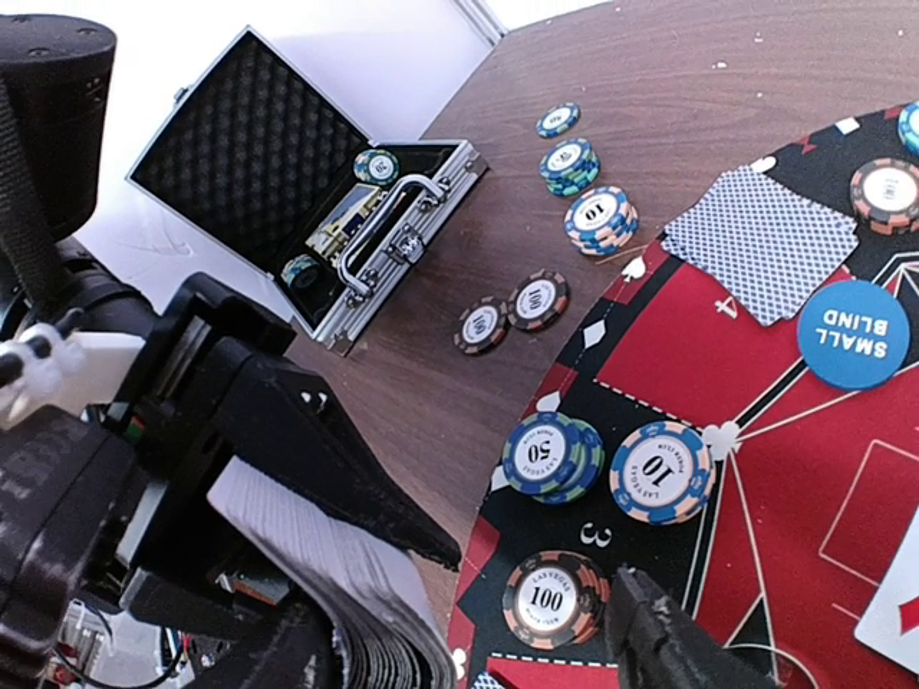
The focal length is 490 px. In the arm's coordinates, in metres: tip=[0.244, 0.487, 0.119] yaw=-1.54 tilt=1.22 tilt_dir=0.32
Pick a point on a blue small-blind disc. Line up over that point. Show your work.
Blue small-blind disc: at (853, 333)
Spot straight below the gripper: (644, 624)
Error right in the image: about 0.112 m
Error up in the image: about 0.080 m
Image right, in the arm's axes = (cos(yaw), sin(yaw)) = (cos(-1.54), sin(-1.54)) = (0.031, -1.000)
Image up, in the arm's axes = (-sin(yaw), cos(yaw)) = (1.000, 0.031)
Move = error right * image right + error up * image up = 0.112 * (0.031, -1.000) + 0.080 * (1.000, 0.031) = (0.083, -0.110) m
Target = tip + move = (0.244, 0.487) + (0.083, -0.110) = (0.327, 0.377) m
Length of the move = sqrt(0.083^2 + (-0.110)^2) = 0.138 m
Already lined up (within 0.02 m)? 0.138 >= 0.02, so no
